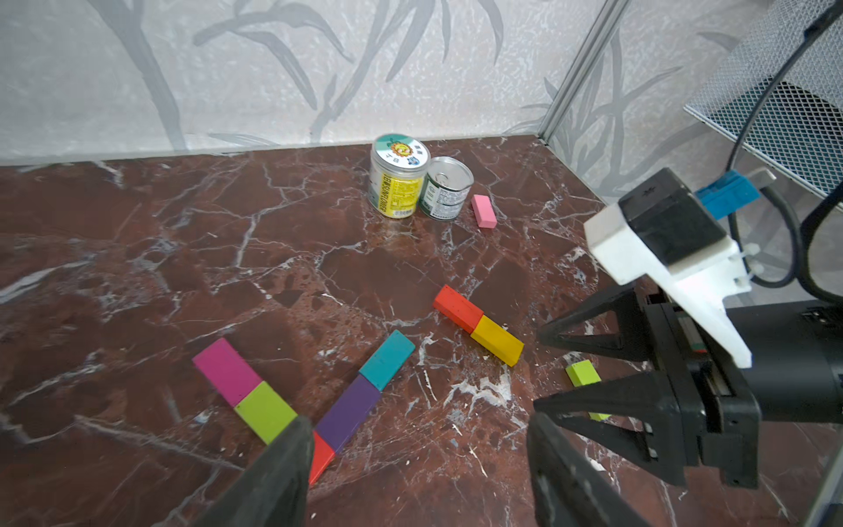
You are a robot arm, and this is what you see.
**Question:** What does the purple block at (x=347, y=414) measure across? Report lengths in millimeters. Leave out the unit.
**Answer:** 29

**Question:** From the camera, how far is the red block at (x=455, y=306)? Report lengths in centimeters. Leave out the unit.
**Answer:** 37.2

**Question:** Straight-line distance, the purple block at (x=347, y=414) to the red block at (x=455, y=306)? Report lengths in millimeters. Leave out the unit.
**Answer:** 169

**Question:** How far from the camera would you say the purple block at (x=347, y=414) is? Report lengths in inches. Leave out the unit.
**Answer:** 10.7

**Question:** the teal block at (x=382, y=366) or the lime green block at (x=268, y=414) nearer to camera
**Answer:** lime green block

